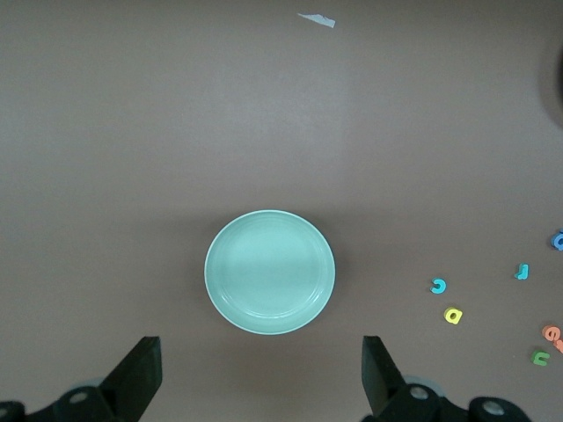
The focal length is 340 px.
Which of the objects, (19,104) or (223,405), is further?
(223,405)

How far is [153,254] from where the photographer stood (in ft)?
1.738

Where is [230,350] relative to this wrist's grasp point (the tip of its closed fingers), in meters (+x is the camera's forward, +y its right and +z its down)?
(0.396, -0.077, 0.161)

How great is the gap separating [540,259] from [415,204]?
0.232 metres

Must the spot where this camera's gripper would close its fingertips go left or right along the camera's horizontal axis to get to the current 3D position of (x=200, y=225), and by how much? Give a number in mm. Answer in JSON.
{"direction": "left", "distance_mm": 119}

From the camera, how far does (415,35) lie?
0.488 meters

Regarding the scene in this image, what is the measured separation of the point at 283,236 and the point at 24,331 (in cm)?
44.7

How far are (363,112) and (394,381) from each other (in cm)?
44.8

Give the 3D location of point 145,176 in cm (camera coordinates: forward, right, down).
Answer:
(51.0, -20.8, -5.8)

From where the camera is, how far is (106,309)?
0.542m

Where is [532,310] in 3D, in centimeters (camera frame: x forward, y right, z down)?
(56.4, 41.5, 16.0)

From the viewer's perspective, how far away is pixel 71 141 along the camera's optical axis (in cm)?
49.8

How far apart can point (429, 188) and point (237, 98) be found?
0.322m

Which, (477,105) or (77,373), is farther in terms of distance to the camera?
(77,373)

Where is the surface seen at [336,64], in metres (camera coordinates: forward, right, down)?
(0.492, 0.076, -0.218)

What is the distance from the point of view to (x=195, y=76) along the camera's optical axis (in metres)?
0.489

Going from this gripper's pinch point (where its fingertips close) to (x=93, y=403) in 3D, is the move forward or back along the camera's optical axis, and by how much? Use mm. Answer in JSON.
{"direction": "back", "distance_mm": 64}

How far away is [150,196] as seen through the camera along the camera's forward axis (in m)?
0.515

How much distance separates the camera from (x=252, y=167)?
0.512 meters

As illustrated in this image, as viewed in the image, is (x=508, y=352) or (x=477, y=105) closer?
(x=477, y=105)

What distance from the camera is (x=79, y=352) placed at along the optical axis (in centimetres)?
55.3

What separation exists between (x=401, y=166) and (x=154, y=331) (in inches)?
18.58

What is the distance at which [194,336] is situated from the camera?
55.4cm

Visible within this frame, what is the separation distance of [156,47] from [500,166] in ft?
1.780

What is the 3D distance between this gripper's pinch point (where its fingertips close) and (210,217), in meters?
0.378
